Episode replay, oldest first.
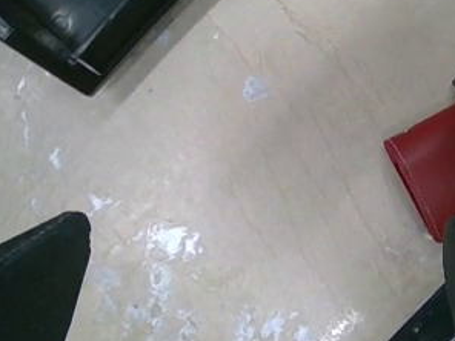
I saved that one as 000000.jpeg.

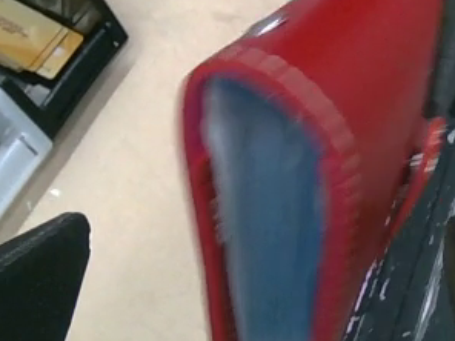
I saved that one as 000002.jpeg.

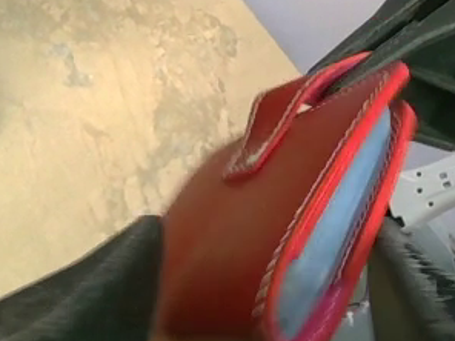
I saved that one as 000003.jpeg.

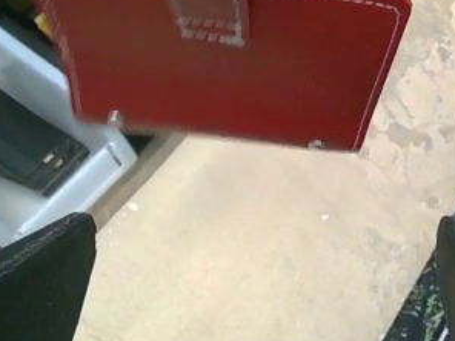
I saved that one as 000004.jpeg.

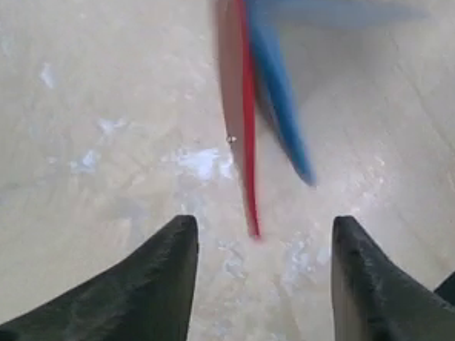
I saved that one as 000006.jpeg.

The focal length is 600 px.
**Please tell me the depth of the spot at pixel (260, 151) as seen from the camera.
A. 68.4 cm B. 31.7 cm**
B

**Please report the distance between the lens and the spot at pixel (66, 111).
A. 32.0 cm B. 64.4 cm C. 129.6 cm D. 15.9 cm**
A

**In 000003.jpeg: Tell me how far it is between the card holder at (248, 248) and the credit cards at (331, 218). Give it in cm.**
1.9 cm

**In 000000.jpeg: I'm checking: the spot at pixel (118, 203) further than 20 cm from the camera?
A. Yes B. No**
A

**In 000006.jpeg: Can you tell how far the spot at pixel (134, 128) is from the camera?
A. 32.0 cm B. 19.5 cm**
A

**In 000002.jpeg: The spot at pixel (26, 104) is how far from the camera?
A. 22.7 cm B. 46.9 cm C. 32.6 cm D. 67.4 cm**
B

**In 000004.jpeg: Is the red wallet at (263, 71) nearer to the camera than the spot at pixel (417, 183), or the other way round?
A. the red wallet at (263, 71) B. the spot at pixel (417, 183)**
A

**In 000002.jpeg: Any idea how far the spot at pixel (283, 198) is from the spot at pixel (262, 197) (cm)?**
0.4 cm

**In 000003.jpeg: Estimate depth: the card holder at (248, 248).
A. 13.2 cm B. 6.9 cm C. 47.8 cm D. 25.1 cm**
A

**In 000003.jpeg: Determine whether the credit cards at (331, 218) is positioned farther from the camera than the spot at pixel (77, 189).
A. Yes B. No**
B

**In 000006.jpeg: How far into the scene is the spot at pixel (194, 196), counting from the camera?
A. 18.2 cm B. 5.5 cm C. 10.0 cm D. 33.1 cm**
D

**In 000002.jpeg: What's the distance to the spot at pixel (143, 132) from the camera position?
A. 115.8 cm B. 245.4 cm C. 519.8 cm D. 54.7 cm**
D

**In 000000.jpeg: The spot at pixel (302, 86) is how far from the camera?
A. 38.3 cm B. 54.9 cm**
A

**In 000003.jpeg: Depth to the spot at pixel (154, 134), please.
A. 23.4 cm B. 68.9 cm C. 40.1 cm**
B

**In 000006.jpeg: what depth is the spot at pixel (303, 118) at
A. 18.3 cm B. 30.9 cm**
B

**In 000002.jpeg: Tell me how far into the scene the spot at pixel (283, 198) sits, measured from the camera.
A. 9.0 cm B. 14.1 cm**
A

